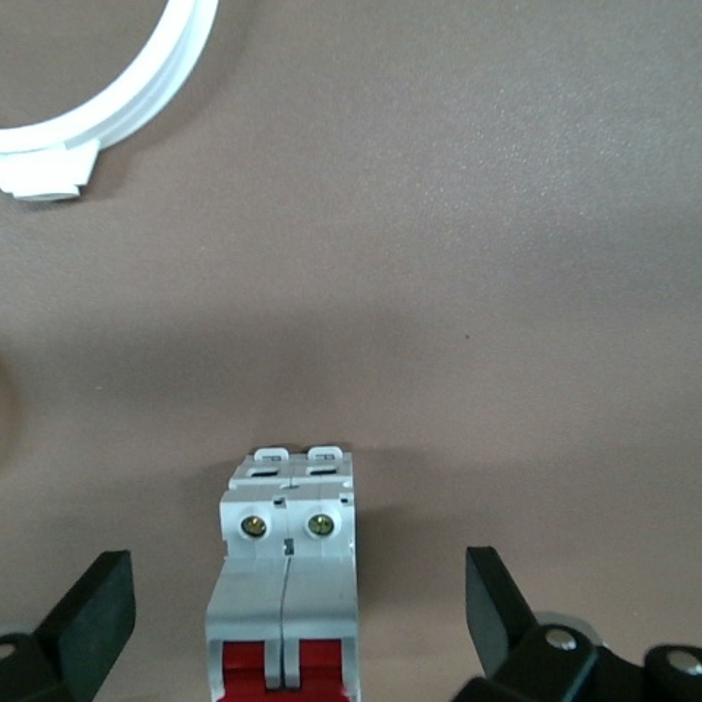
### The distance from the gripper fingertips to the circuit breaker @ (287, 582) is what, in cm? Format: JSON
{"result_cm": 2.3}

